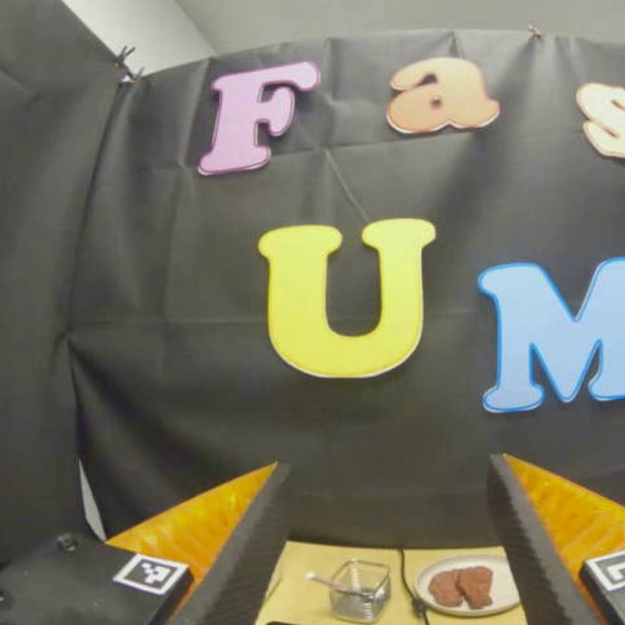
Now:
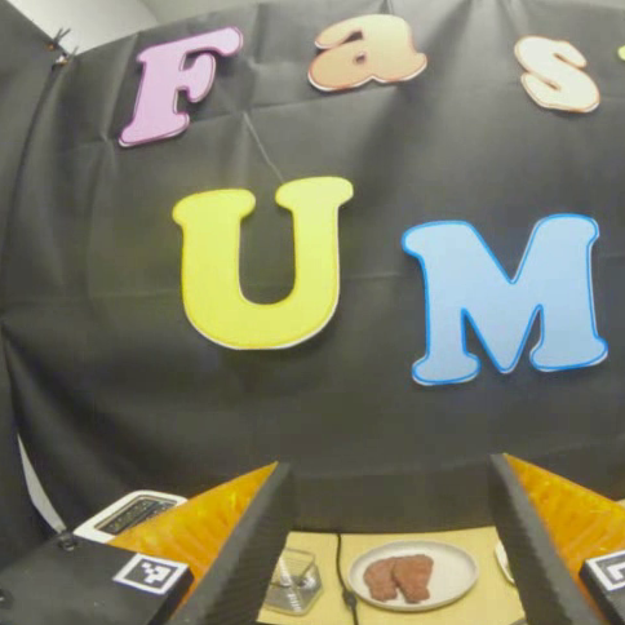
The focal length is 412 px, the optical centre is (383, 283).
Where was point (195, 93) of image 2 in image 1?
[276, 127]
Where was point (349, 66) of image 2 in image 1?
[426, 109]
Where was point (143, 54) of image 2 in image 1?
[219, 82]
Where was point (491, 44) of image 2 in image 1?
[554, 90]
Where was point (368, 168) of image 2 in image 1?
[448, 211]
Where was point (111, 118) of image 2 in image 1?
[188, 144]
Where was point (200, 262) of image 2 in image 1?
[287, 295]
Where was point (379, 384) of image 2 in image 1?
[451, 411]
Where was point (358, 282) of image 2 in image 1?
[436, 317]
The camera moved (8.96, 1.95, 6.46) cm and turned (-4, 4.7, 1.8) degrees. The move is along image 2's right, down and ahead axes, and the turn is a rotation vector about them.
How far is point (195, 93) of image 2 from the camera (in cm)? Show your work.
In image 1: (276, 127)
Lens distortion: too large to triangulate
Estimated depth ≈ 80.9 cm
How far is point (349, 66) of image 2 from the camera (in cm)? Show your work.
In image 1: (426, 109)
Lens distortion: too large to triangulate
Estimated depth ≈ 81.5 cm
